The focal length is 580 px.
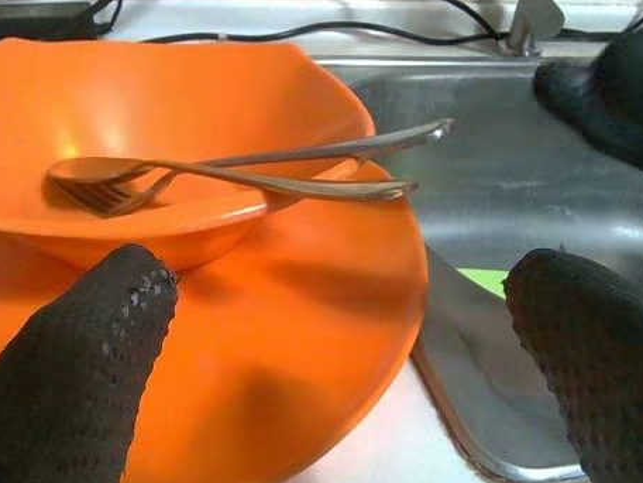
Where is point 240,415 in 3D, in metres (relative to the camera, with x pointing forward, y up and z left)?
(0.171, -0.053, 0.025)

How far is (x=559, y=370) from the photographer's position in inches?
3.45

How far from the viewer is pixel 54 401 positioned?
62 mm

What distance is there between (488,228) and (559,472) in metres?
0.444

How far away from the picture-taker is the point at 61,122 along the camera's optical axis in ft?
0.894

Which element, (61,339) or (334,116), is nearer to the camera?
(61,339)

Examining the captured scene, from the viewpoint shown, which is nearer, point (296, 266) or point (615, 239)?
point (296, 266)

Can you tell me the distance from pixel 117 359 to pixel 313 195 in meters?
0.094

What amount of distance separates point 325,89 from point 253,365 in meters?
0.144

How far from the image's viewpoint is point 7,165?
241 millimetres

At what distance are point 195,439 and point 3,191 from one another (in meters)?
0.141

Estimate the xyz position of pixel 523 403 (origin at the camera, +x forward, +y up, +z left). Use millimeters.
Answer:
(192, -54, -67)

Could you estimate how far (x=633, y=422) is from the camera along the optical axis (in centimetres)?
7.0

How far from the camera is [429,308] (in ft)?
0.750

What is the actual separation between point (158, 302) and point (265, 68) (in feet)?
0.738

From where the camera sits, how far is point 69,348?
6.9 centimetres

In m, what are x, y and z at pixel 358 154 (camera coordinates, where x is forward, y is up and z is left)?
(0.184, 0.028, -0.012)

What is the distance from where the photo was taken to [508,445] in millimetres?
175

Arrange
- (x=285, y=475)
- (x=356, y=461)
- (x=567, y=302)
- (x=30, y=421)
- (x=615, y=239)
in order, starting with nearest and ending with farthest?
(x=30, y=421) → (x=567, y=302) → (x=285, y=475) → (x=356, y=461) → (x=615, y=239)

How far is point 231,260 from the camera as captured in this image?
0.238m

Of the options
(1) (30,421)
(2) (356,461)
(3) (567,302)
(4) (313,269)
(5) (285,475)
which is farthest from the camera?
(4) (313,269)

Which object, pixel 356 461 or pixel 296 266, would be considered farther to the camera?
pixel 296 266

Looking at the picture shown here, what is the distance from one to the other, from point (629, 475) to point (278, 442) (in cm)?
10.4
